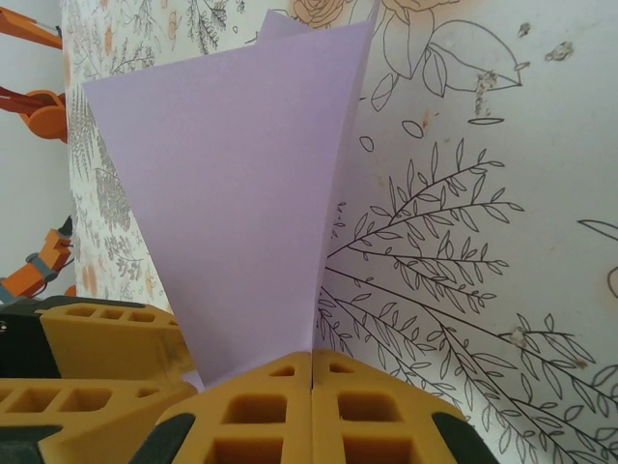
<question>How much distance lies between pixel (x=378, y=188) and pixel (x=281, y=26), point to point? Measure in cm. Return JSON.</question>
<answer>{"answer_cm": 7.1}</answer>
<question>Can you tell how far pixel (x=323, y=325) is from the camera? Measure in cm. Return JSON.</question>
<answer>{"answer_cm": 13.3}</answer>
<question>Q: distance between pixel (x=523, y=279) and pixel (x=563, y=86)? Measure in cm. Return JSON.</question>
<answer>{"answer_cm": 4.0}</answer>
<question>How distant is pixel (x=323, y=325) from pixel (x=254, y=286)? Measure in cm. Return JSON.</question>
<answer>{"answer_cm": 3.8}</answer>
